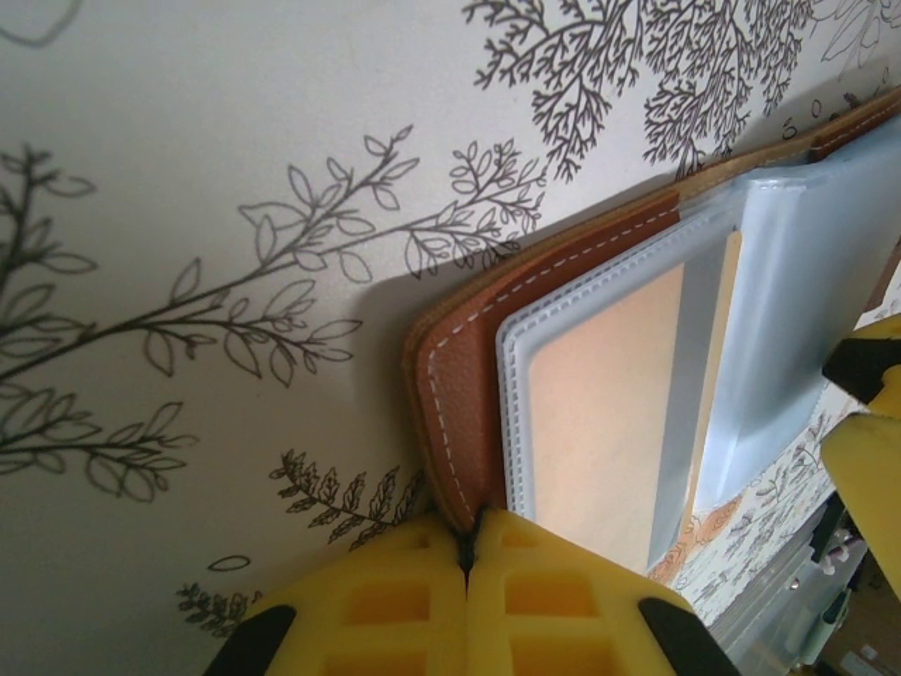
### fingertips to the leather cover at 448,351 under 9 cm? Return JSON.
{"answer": true}

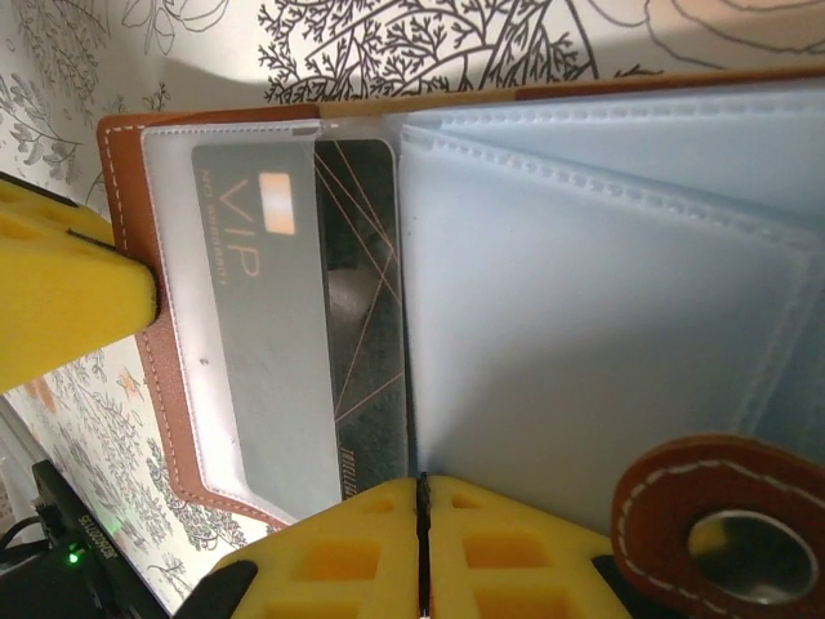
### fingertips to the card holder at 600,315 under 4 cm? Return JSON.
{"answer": false}

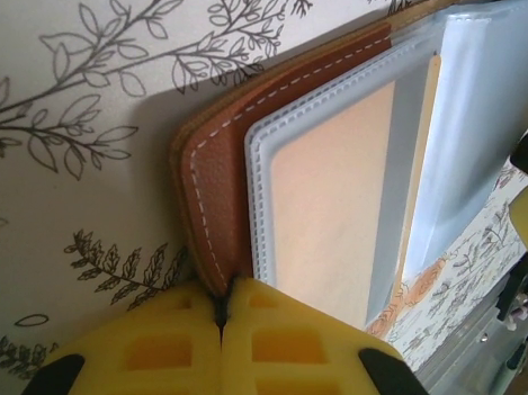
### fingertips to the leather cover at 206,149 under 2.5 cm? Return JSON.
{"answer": false}

